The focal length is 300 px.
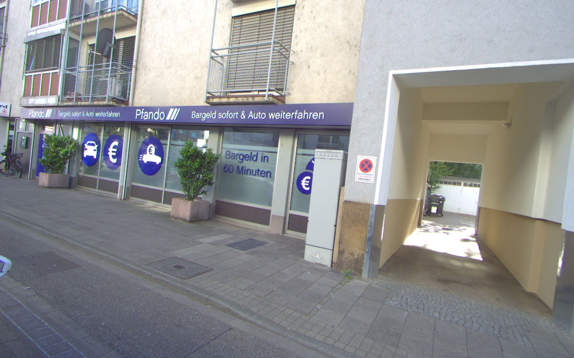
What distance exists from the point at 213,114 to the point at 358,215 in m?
4.62

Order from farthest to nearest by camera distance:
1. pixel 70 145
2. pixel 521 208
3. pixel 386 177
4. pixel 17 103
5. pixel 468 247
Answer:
pixel 17 103
pixel 70 145
pixel 468 247
pixel 521 208
pixel 386 177

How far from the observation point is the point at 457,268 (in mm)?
5961

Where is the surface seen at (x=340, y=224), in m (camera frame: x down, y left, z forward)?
(0.58, -0.85, 4.79)

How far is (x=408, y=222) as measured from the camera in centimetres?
874

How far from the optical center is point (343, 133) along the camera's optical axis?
249 inches

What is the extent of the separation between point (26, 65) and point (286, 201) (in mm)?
12945

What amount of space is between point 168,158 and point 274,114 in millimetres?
4097

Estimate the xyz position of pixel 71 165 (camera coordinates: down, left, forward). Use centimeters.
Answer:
(-79, 832, 1129)

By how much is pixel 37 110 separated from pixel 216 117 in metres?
9.31

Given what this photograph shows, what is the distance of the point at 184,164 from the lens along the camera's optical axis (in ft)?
23.0

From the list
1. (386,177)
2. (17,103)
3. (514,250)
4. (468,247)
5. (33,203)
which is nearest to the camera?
(386,177)

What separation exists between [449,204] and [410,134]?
2296cm

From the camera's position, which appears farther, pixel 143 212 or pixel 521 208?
pixel 143 212

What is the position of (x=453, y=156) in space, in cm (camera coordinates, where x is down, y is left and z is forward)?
(-129, -733, 1310)

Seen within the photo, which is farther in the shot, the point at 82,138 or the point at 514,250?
the point at 82,138

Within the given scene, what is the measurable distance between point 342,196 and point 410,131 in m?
3.23

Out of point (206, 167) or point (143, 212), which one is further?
point (143, 212)

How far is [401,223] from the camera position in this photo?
23.7 feet

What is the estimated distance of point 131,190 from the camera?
31.8ft

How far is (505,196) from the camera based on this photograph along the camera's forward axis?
24.3 ft

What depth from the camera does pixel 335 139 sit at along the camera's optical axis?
322 inches

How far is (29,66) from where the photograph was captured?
39.4ft
